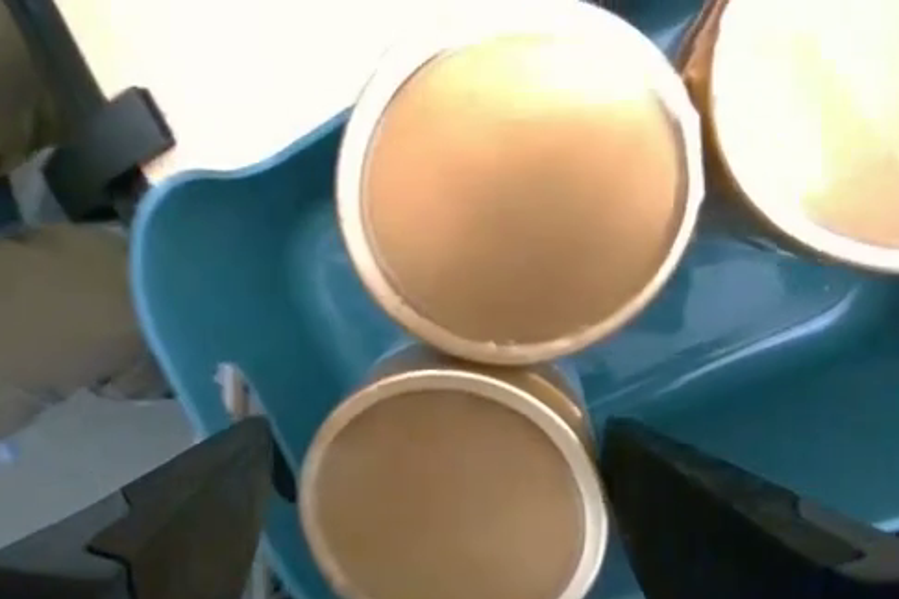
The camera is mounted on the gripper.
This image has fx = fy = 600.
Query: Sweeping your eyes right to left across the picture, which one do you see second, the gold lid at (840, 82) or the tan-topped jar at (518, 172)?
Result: the tan-topped jar
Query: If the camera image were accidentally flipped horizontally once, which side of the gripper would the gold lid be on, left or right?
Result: left
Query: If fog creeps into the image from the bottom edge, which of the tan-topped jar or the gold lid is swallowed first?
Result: the tan-topped jar
